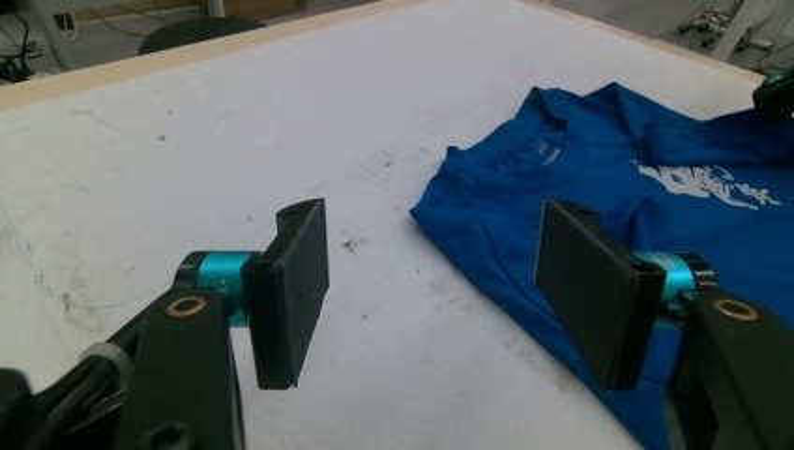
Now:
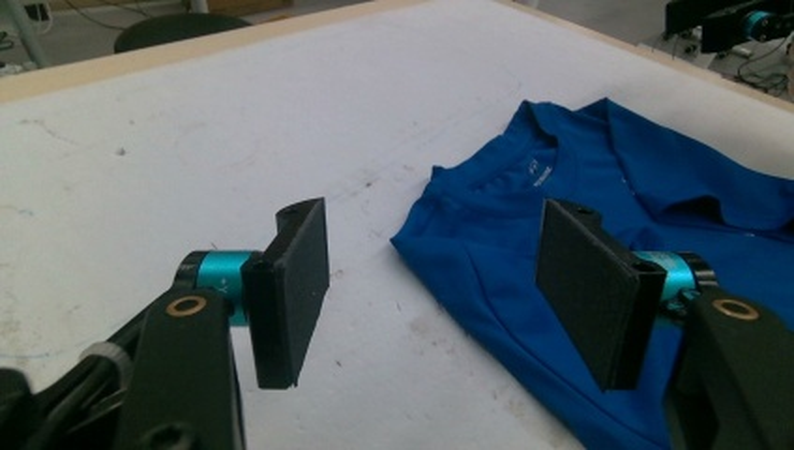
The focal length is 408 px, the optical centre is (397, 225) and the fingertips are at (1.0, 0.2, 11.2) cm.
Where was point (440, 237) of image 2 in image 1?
[455, 208]
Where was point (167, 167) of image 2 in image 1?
[204, 151]
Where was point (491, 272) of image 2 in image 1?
[503, 239]
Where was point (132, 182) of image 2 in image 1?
[173, 164]
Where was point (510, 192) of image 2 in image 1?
[520, 169]
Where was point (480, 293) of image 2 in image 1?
[493, 257]
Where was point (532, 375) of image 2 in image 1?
[541, 328]
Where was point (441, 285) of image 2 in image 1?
[456, 251]
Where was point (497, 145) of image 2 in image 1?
[508, 128]
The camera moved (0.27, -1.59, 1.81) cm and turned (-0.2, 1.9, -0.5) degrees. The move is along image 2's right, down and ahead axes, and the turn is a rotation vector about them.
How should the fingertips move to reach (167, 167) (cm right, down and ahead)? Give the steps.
In image 1: (204, 151)
Lens distortion: small
With the camera's turn undone = (204, 151) rotated by (0.2, -1.9, 0.5) degrees = (188, 147)
Disparity in x = 188 - 167 = 21 px
Pixels from centre = 188 - 397 = -209 px
Depth = (focal length · move right - pixels from centre · move ahead) / disparity = (408 · 0.27 - (-209) · 1.81) / 21 = (110.16 - (-378.29)) / 21 = 488.45 / 21 = 23.3 cm
Right of the camera = (x - centre x) · depth / focal length = (167 - 397) · 23.3 / 408 = -13.1 cm
Down from the camera = (y - centre y) · depth / focal length = (167 - 225) · 23.3 / 408 = -3.3 cm
From the fingertips = (right, down, depth) - fingertips = (-13.1, -3.3, 23.3) - (1.0, 0.2, 11.2) = (-14.1, -3.5, 12.1) cm
Is that point where the fingertips would close? no
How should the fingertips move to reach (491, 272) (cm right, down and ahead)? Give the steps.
In image 1: (503, 239)
Lens distortion: small
With the camera's turn undone = (503, 239) rotated by (0.2, -1.9, 0.5) degrees = (489, 238)
Disparity in y = 238 - 272 = -34 px
Pixels from centre = 238 - 225 = 13 px
Depth = (focal length · move down - pixels from centre · move ahead) / disparity = (408 · (-1.59) - 13 · 1.81) / (-34) = (-648.72 - 23.53) / (-34) = -672.25 / (-34) = 19.8 cm
Right of the camera = (x - centre x) · depth / focal length = (491 - 397) · 19.8 / 408 = 4.6 cm
Down from the camera = (y - centre y) · depth / focal length = (272 - 225) · 19.8 / 408 = 2.3 cm
From the fingertips = (right, down, depth) - fingertips = (4.6, 2.3, 19.8) - (1.0, 0.2, 11.2) = (3.6, 2.1, 8.6) cm
Is that point where the fingertips would close? no
